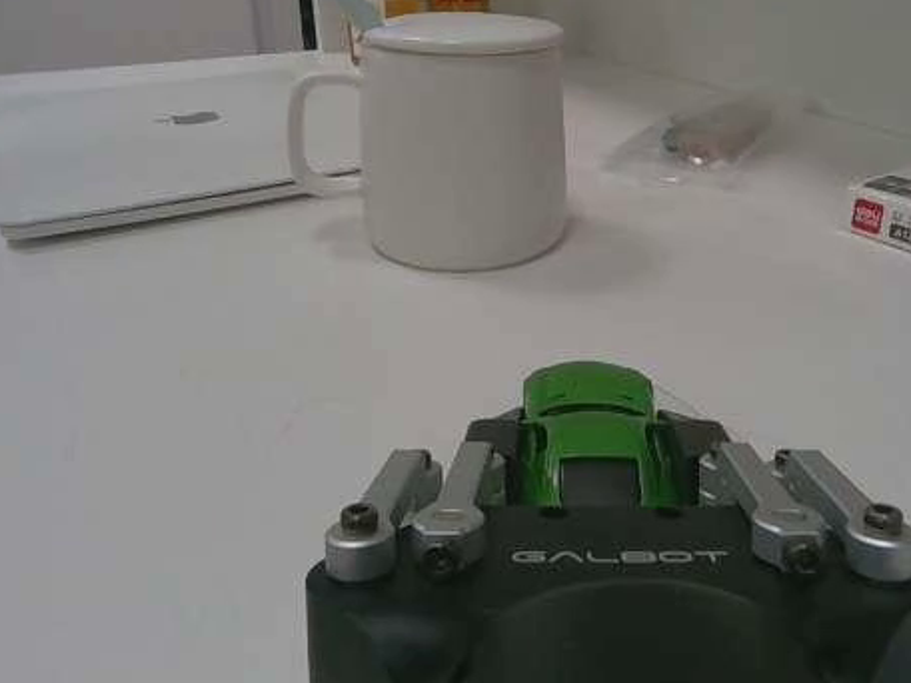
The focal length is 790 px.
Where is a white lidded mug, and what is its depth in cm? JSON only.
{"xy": [466, 142], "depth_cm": 31.3}
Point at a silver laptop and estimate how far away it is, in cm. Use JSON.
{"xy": [146, 142], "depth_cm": 47.6}
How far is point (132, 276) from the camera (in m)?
0.33
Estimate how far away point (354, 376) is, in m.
0.26
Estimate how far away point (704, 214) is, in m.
0.40
